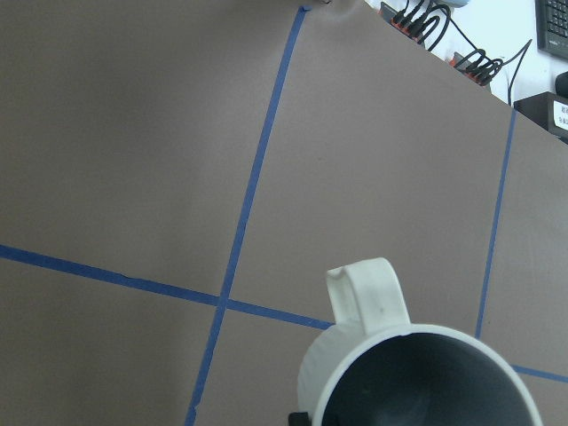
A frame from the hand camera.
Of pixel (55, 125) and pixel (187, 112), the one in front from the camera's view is pixel (55, 125).
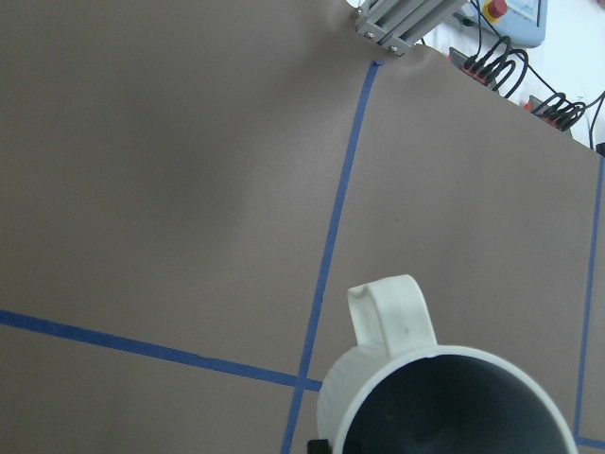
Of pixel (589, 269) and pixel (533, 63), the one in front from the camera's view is pixel (589, 269).
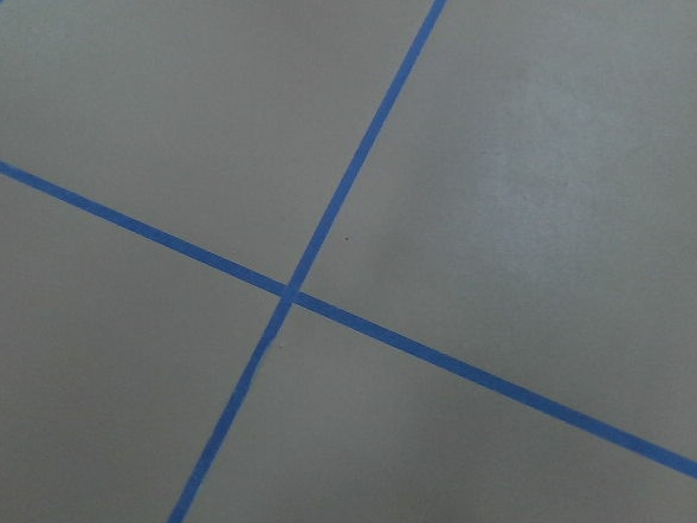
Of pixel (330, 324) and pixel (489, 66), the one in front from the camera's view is pixel (330, 324).
